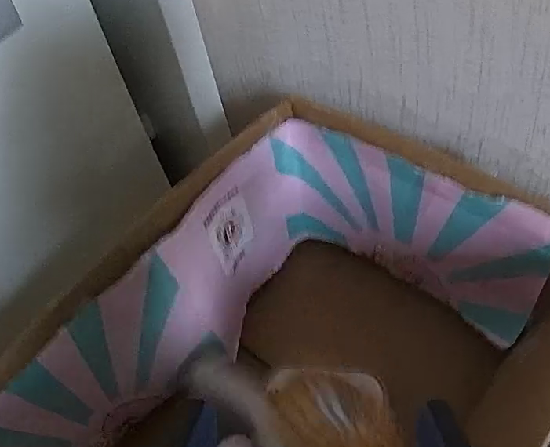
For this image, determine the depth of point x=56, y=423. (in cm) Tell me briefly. It's 19.1 cm away.
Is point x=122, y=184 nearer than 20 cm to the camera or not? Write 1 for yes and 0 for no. 0
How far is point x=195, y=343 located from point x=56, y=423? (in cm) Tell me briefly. It's about 7.9 cm.
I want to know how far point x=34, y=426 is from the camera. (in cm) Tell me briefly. The camera is 18.2 cm from point x=34, y=426.
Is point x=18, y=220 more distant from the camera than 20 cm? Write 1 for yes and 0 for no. 1
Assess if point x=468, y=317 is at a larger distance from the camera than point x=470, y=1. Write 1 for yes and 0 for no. 1
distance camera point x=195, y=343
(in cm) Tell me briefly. Roughly 22.8 cm from the viewpoint.
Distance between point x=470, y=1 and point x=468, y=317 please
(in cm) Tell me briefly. Around 15.3 cm.
